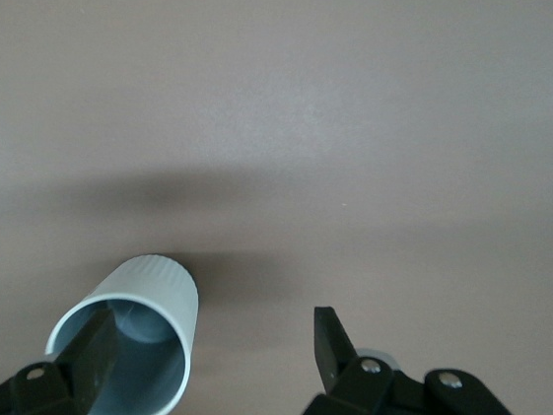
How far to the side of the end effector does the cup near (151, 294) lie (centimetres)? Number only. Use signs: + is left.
4.2

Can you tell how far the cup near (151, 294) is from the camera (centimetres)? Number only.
22.9

